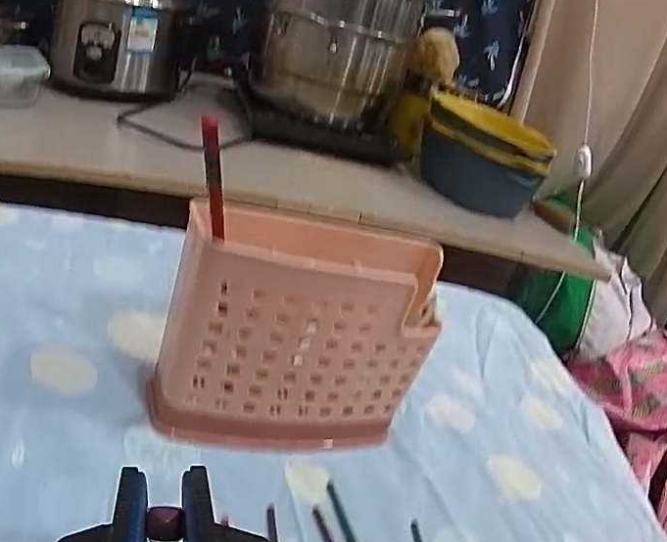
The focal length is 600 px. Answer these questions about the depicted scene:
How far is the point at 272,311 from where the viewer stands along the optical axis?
0.35m

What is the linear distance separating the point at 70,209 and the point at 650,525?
0.75m

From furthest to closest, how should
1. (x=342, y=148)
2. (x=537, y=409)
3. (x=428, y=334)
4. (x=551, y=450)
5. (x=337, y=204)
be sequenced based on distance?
(x=342, y=148) → (x=337, y=204) → (x=537, y=409) → (x=551, y=450) → (x=428, y=334)

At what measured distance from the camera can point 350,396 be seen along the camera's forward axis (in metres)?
0.41

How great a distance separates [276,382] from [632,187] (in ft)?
4.40

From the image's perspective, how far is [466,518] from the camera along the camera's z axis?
16.09 inches

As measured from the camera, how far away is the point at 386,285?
363mm

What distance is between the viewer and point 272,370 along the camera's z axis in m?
0.37

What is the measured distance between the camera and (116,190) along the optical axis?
2.362 ft

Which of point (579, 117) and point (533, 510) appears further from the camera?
point (579, 117)

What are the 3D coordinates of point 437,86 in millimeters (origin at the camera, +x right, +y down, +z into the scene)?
(216, -356, 1135)

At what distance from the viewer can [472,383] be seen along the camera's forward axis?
1.880ft

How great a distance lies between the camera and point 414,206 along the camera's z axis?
904 mm

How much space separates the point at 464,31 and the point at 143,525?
1313 mm

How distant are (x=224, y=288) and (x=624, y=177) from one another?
53.77 inches

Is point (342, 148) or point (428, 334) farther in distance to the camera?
point (342, 148)

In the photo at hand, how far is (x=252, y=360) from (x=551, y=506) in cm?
28.6

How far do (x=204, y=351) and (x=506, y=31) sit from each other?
3.787 feet

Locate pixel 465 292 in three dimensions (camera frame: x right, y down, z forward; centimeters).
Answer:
(17.0, 2.4, 75.9)

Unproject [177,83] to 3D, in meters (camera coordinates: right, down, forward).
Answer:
(-0.266, -0.343, 1.029)

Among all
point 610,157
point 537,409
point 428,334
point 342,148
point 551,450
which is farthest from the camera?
point 610,157

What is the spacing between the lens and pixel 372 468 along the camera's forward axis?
0.42 meters

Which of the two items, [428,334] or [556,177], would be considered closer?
[428,334]
